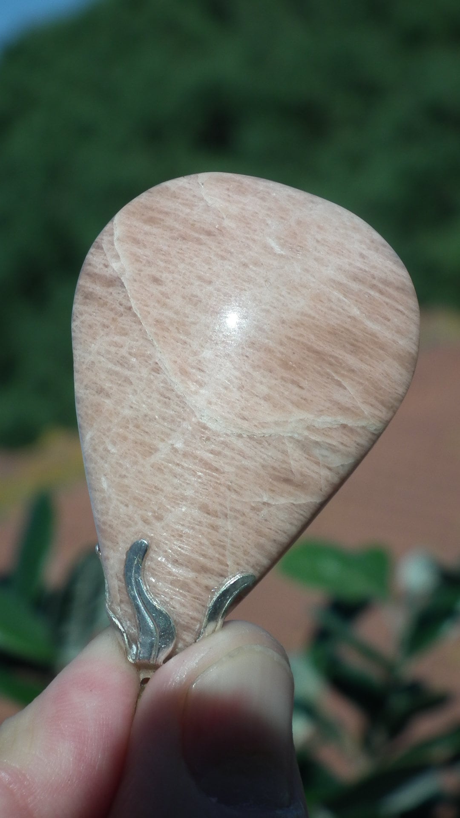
Input: Looking at this photo, what's the depth of the pendant jewelry at (228, 390)? Tell me briefly.
Output: The depth is 12.5 cm.
Input: What's the depth of the silver metal setting at (158, 617) in this frame? Tell me briefly.
Output: Somewhere near 12.3 cm.
Input: how far is the pendant jewelry at (228, 390) from the silver metal setting at (158, 617) in real life
Tell me briefly.
Output: roughly 2.5 cm
Input: How far does the spot at (229, 306) lie from the point of view of this shot? Tell me briefly.
Output: 12.7 cm.
Input: Distance of the spot at (118, 352) from the lens? Tell me briefly.
Output: It's 12.9 cm away.
